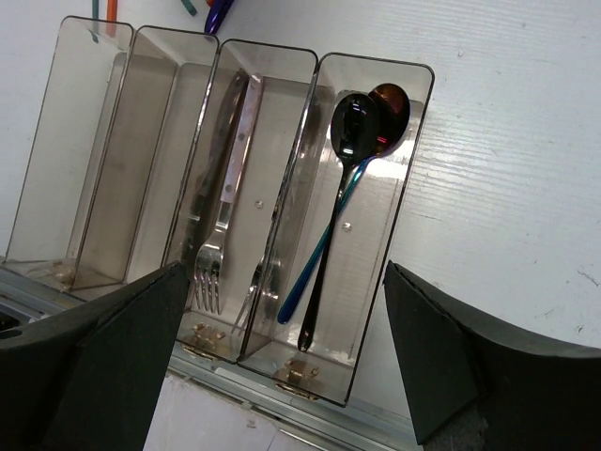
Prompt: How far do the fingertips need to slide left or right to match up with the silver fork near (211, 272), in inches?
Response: Probably 2.8in to the left.

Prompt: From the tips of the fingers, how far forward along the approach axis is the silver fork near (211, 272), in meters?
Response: Close to 0.092m.

